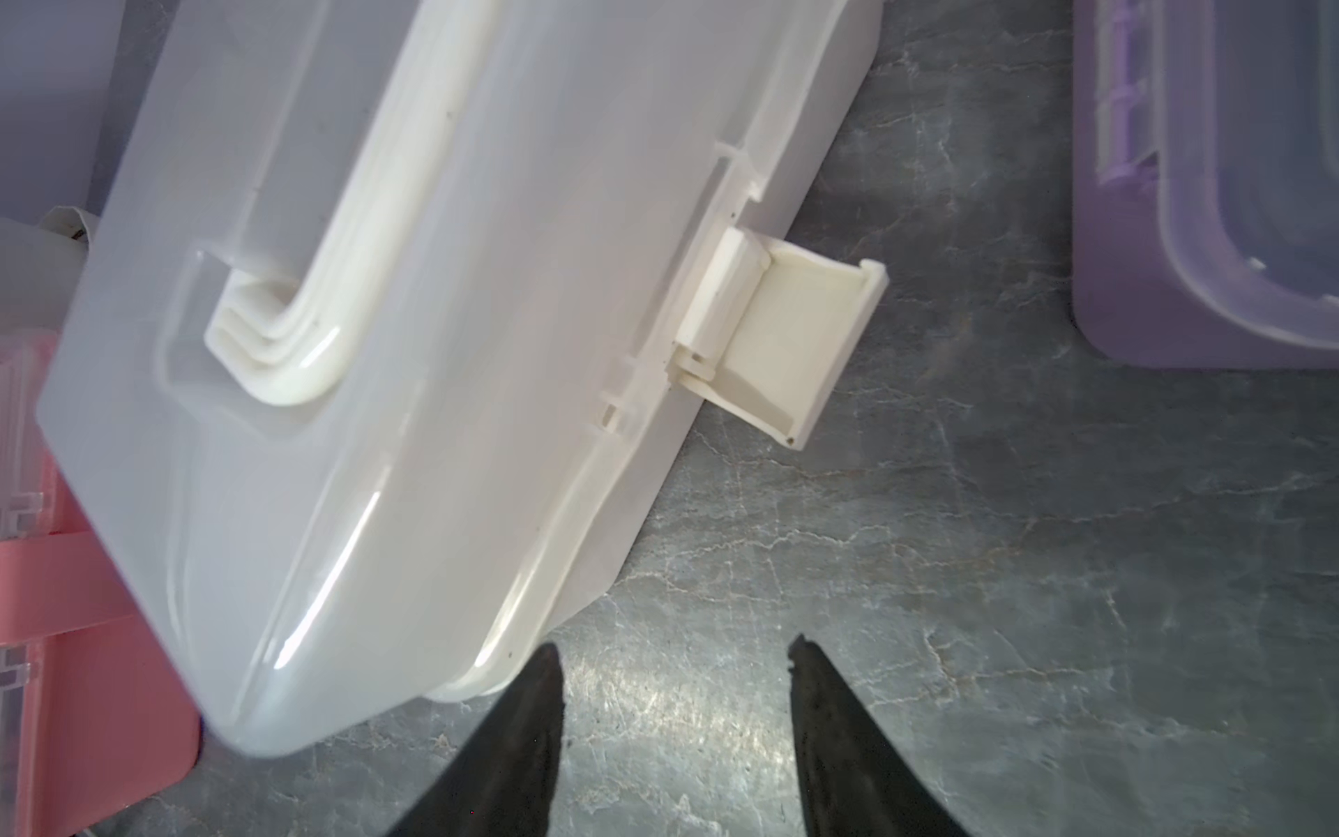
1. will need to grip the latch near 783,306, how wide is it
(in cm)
Looks like 4.1 cm.
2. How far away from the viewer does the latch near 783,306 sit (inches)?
Its depth is about 4.9 in.
